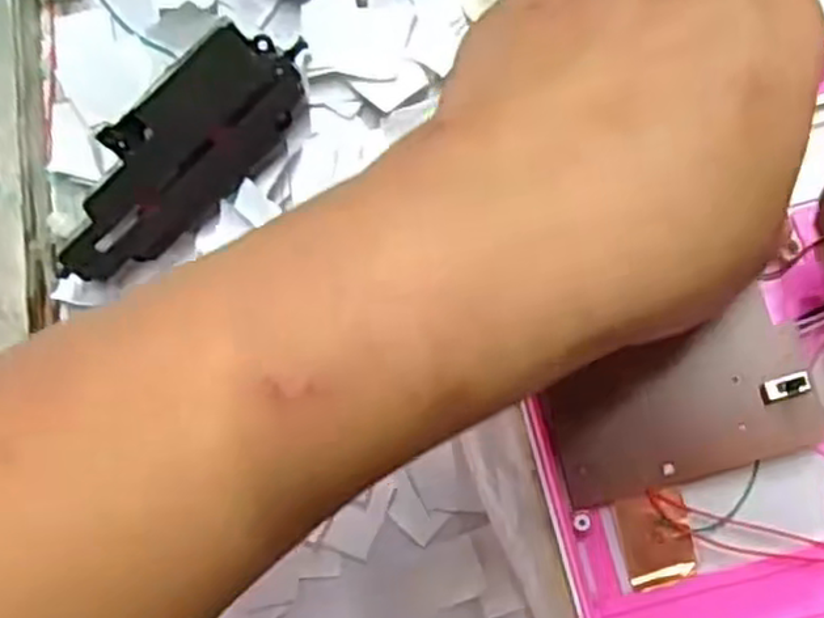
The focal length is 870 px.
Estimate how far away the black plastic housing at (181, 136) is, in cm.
27.9
